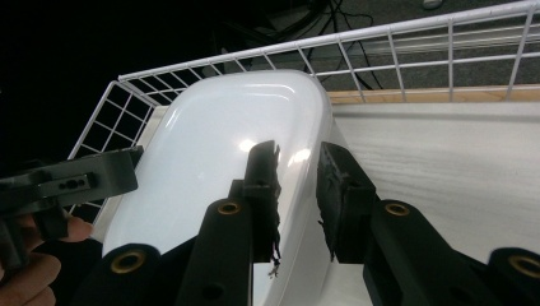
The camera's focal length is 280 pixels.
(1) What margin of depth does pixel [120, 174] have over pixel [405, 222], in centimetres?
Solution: Around 8.4 cm.
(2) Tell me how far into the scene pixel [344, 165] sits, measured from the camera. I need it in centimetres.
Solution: Around 8.2 cm.
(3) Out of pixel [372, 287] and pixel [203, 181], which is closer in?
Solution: Pixel [372, 287].
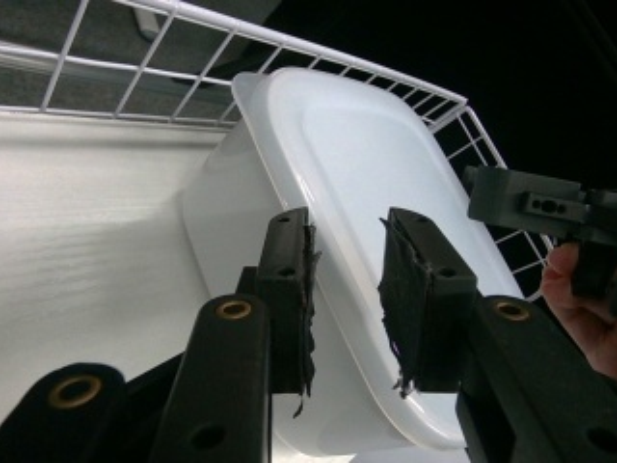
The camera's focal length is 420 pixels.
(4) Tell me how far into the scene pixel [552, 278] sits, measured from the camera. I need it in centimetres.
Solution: Around 21.3 cm.
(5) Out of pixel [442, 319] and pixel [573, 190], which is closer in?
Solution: Pixel [442, 319].
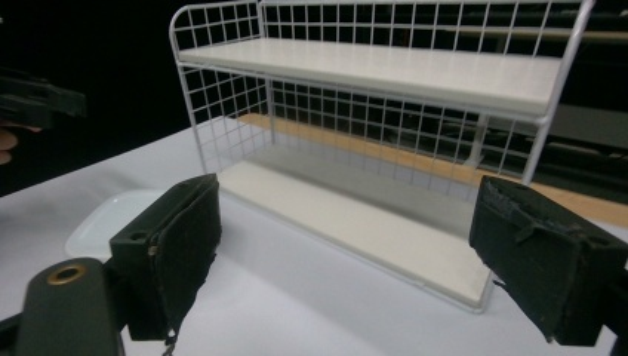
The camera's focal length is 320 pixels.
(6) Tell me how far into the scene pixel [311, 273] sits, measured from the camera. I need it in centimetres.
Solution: Around 34.7 cm.
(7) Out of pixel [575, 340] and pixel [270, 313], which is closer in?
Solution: Pixel [575, 340].
